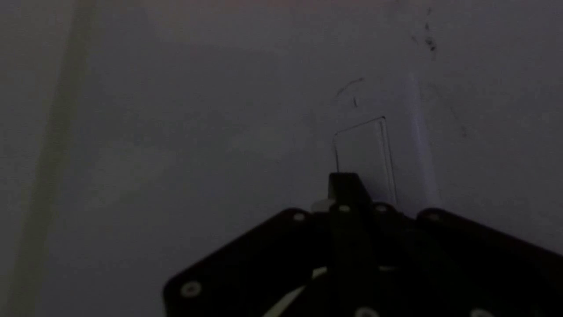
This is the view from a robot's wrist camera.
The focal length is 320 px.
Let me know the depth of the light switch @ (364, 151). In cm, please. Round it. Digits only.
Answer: 19
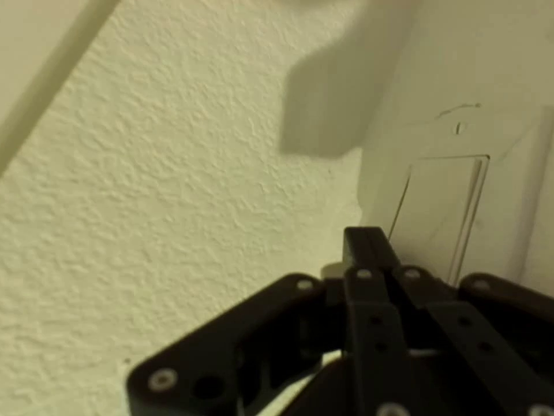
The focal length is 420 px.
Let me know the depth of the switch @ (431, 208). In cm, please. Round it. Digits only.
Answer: 18
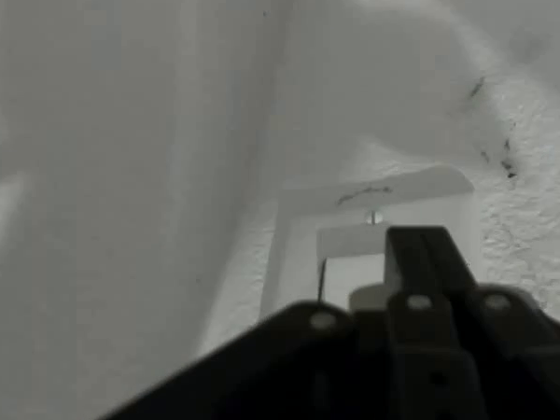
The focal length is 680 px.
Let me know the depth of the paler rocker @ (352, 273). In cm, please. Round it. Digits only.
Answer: 23
